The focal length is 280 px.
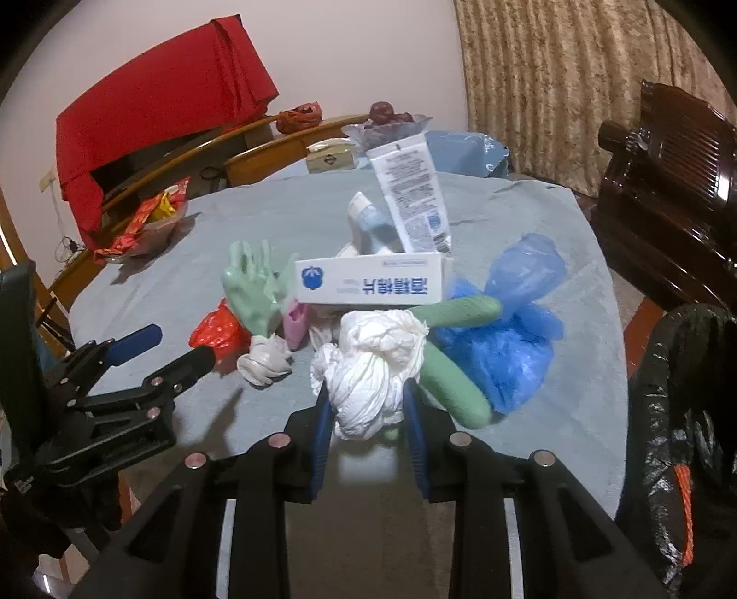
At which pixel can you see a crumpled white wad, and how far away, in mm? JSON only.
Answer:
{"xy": [373, 369], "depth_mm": 112}

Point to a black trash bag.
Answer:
(682,415)

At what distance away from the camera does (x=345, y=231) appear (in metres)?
0.366

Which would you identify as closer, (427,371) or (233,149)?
(427,371)

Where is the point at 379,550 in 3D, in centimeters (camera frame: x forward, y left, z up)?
(11.1, -0.6, -12.4)

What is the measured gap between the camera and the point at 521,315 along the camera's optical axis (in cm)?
14.6

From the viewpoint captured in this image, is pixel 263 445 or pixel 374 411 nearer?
pixel 263 445

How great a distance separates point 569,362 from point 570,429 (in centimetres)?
5.0

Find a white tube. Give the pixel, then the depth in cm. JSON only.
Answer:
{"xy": [412, 194], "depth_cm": 19.5}

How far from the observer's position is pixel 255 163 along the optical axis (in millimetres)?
1125

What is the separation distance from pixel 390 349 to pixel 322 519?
0.109m

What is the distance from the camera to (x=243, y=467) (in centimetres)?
6.4

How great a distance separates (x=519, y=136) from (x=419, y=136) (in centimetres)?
225.4

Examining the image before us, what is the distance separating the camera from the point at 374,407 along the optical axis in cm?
10.8

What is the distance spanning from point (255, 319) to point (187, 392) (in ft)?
0.354

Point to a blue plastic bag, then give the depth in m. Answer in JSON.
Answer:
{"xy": [511, 323], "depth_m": 0.153}

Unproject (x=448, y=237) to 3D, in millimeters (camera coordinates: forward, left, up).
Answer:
(222, -66, 64)

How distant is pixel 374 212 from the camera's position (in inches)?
9.45

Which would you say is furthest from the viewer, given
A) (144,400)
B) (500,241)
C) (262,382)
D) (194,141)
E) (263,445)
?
(194,141)

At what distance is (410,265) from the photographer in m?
0.159

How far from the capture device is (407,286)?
16.2cm
